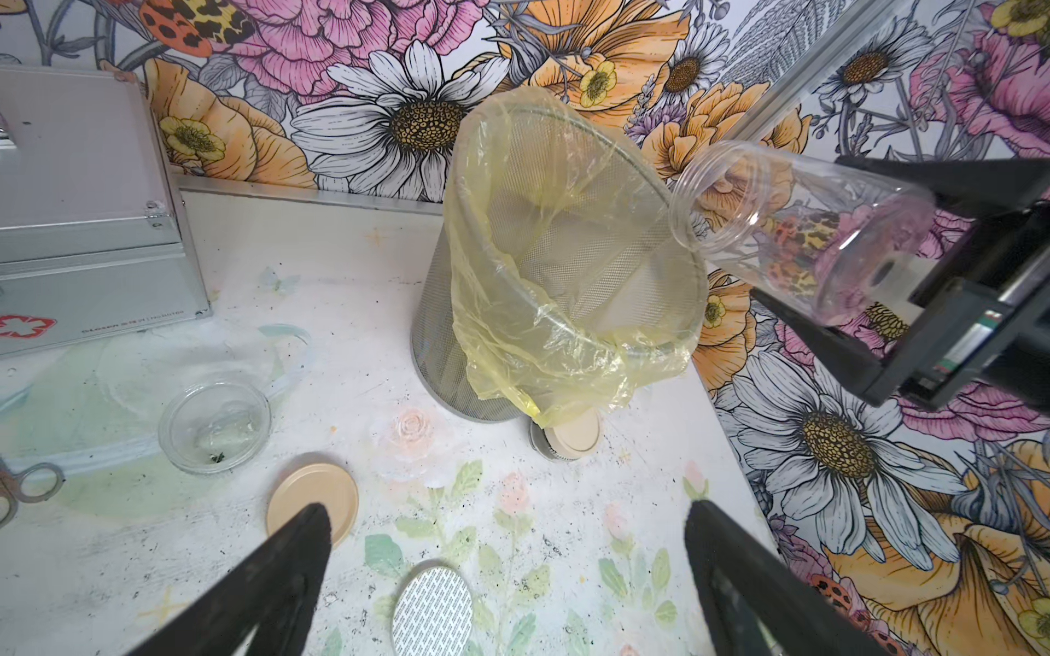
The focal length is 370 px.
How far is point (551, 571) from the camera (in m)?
0.44
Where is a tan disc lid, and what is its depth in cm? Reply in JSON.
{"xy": [322, 484], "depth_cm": 37.3}
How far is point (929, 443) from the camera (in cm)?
51.4
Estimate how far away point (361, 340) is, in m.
0.47
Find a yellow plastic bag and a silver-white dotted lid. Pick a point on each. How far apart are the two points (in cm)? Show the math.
Yellow plastic bag: pixel (563, 183), depth ≈ 38.3 cm
Silver-white dotted lid: pixel (432, 611), depth ≈ 36.8 cm
Offset across the image ≈ 42.7 cm
Depth offset = 38.3 - 36.8 = 1.5 cm
Straight-line distance = sqrt(offset across the image^2 + depth offset^2) = sqrt(42.7^2 + 1.5^2) = 42.7 cm
